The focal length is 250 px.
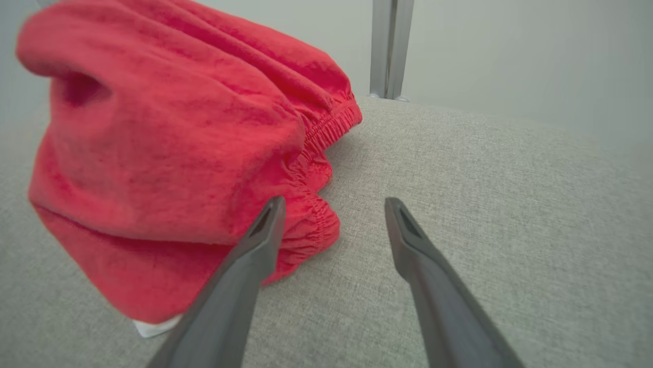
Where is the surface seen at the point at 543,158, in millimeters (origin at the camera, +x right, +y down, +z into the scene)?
(180, -20, 205)

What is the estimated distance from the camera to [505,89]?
0.50 m

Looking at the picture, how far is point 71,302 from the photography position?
142 millimetres

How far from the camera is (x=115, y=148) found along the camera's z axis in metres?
0.08

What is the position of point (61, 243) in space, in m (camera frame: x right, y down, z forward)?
(-0.129, 0.029, 0.117)

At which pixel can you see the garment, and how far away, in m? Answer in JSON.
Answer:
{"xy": [169, 158], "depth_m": 0.084}

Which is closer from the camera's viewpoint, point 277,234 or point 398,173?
point 277,234

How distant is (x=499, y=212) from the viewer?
6.43 inches

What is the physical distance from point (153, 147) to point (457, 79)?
0.58m

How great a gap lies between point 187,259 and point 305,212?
2.51 inches

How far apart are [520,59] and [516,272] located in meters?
0.50

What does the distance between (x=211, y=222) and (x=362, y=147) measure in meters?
0.16

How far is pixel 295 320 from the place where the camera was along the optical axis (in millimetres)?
125

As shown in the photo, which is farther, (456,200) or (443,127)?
(443,127)

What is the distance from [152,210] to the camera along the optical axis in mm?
87

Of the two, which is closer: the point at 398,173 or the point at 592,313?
the point at 592,313

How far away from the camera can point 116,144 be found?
8.1cm

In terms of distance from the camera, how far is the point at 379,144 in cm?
22.5
